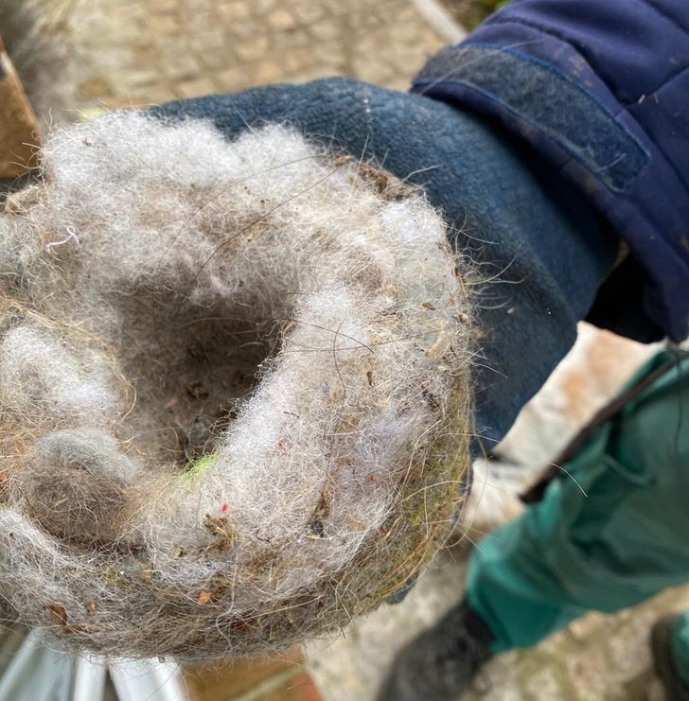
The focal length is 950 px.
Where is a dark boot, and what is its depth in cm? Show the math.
Pixel: (440, 659)
Endpoints: (378, 700), (485, 623)
Apparent span = sqrt((485 - 378)^2 + (700 - 623)^2) = 132 px
Physical span: about 14.0 cm
Distance = focal length * physical span / apparent span = 950 * 14.0 / 132 = 100.8 cm
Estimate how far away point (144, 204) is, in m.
0.532
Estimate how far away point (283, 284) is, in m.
0.543
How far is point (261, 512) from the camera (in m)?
0.457
